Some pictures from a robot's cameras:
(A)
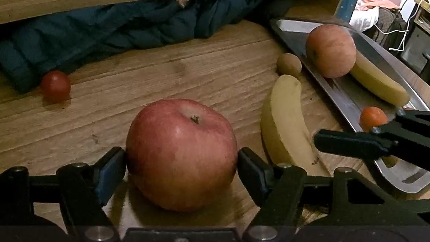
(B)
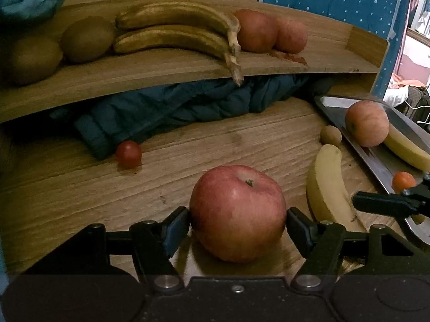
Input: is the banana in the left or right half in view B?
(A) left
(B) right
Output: (B) right
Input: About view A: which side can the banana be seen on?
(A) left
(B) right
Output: (B) right
